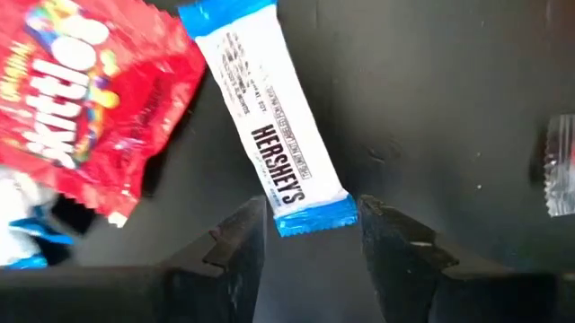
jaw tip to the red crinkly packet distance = 88 millimeters.
